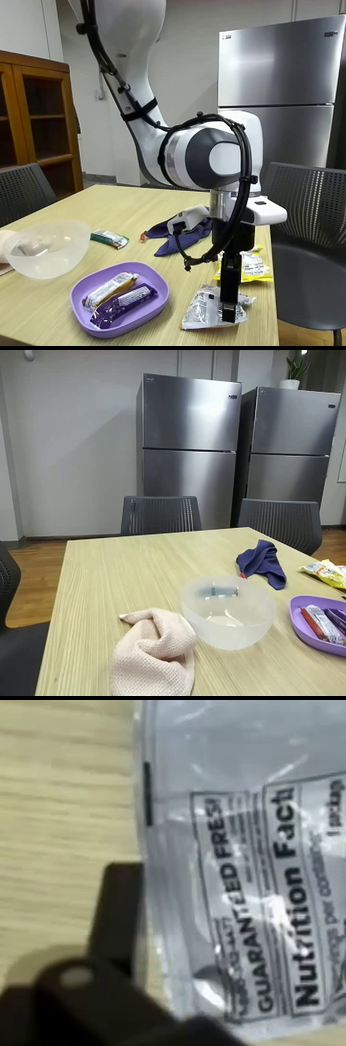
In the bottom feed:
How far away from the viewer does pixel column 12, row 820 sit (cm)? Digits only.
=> 20.6
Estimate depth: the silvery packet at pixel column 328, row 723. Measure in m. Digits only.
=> 0.157
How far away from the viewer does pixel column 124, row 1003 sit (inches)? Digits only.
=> 4.4
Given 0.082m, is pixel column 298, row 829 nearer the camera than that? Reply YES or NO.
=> NO
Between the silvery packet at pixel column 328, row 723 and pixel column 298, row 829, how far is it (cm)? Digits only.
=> 2.4
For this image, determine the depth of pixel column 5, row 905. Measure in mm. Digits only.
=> 216
